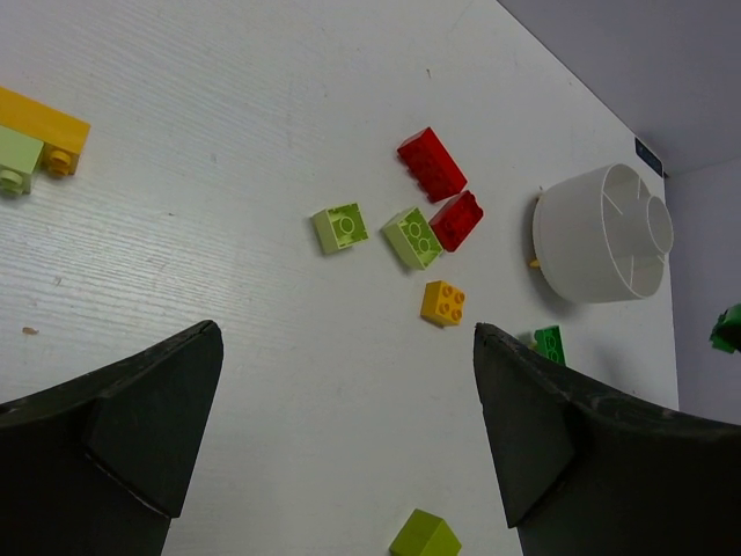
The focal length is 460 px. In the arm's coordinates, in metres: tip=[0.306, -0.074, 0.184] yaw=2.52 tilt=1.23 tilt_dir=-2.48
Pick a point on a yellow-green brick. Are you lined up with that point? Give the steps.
Yellow-green brick: at (21, 150)
Going straight down, the gripper lands at: (182, 360)
Gap right in the picture ~ -0.098 m
Gap up in the picture ~ 0.095 m
Picture right, in the arm's axes = (cos(yaw), sin(yaw)) = (cos(2.52), sin(2.52)) = (-0.813, 0.582)
Picture up, in the arm's axes = (-sin(yaw), cos(yaw)) = (-0.582, -0.813)
Move = gap right * picture right + gap up * picture up = -0.098 * (-0.813, 0.582) + 0.095 * (-0.582, -0.813) = (0.024, -0.134) m
Goal = tip + move = (0.306, -0.074) + (0.024, -0.134) = (0.330, -0.208) m
Length of the move = sqrt(0.024**2 + (-0.134)**2) = 0.136 m
Lined up (within 0.02 m)? 0.136 >= 0.02, so no
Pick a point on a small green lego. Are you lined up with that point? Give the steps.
Small green lego: at (410, 234)
Going straight down, the gripper lands at: (182, 360)
Gap right in the picture ~ 0.168 m
Gap up in the picture ~ 0.112 m
Picture right, in the arm's axes = (cos(yaw), sin(yaw)) = (cos(2.52), sin(2.52)) = (-0.813, 0.582)
Picture up, in the arm's axes = (-sin(yaw), cos(yaw)) = (-0.582, -0.813)
Move = gap right * picture right + gap up * picture up = 0.168 * (-0.813, 0.582) + 0.112 * (-0.582, -0.813) = (-0.202, 0.007) m
Goal = tip + move = (0.306, -0.074) + (-0.202, 0.007) = (0.104, -0.067) m
Length of the move = sqrt((-0.202)**2 + 0.007**2) = 0.202 m
Lined up (within 0.02 m)? 0.202 >= 0.02, so no
